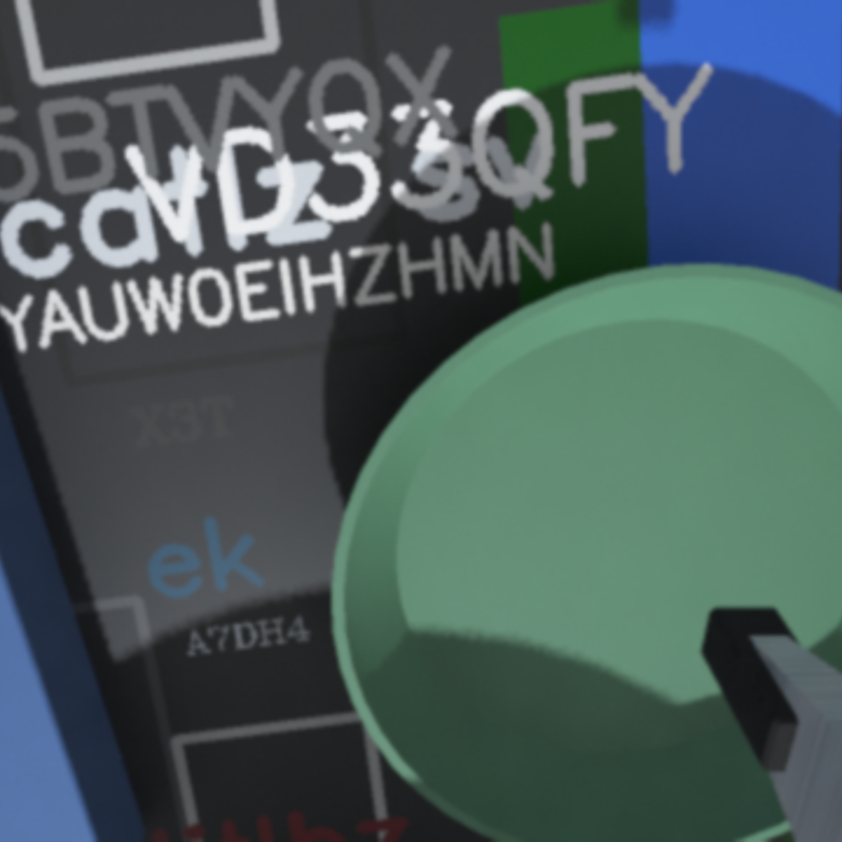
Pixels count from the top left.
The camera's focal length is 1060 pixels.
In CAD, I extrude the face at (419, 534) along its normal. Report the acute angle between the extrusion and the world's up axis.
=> 0°
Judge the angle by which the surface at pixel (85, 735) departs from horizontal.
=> 90°
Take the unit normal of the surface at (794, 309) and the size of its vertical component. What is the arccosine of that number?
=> 60°
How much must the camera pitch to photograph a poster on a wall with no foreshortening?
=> 71°
